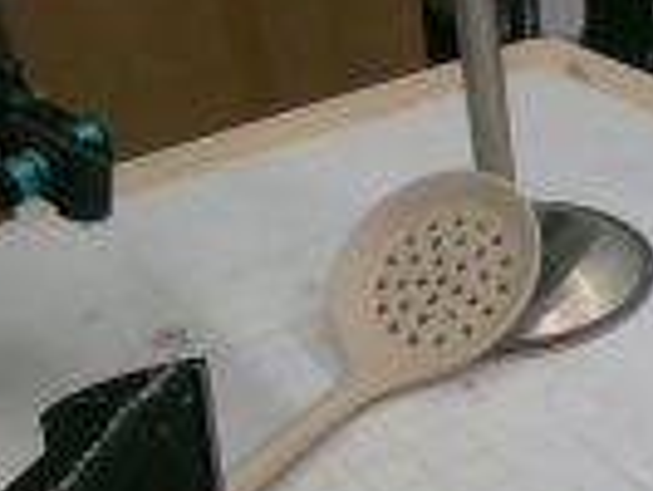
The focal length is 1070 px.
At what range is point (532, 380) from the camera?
44.5 centimetres

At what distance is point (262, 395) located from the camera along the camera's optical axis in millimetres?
475

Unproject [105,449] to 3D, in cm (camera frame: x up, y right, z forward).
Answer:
(-1.5, -1.6, 8.2)

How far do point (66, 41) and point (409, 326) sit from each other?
1.644 meters

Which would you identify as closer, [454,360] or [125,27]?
[454,360]

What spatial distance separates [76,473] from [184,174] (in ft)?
2.072

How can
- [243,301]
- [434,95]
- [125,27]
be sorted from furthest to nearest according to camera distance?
[125,27] > [434,95] > [243,301]

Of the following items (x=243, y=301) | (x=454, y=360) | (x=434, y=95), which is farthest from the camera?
(x=434, y=95)

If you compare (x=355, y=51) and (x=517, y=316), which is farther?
(x=355, y=51)

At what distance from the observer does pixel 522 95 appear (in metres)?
0.730

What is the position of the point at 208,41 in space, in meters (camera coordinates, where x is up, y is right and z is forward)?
(0.362, -0.196, 2.069)

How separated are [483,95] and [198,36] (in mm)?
1642

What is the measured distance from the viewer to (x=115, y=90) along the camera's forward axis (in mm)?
2065

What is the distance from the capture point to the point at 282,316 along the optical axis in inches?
20.88

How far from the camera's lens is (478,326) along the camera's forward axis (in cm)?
46.5

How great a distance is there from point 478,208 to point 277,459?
15.1 centimetres

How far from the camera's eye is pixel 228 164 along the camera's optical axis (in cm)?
70.8

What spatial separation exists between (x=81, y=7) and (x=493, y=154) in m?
1.619

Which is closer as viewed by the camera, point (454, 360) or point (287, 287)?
point (454, 360)

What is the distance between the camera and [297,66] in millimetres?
2130

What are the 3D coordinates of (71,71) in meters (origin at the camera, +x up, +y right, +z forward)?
(0.295, -0.423, 2.035)

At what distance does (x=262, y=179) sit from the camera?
67.9 centimetres

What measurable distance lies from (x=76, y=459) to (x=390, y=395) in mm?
383
